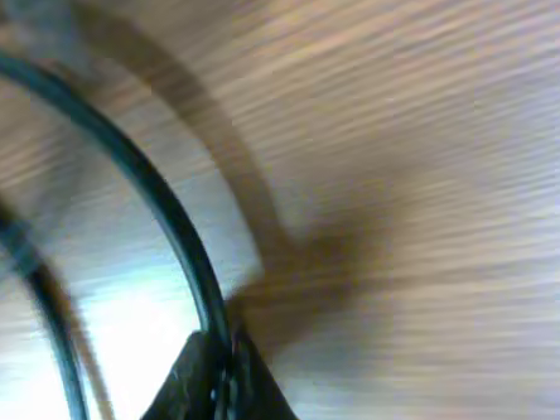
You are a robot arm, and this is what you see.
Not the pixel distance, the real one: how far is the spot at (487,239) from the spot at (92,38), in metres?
0.09
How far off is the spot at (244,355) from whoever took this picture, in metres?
0.08
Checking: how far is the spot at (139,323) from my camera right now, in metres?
0.11
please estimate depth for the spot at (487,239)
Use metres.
0.07
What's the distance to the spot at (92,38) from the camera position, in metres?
0.09
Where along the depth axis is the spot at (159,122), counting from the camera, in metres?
0.09
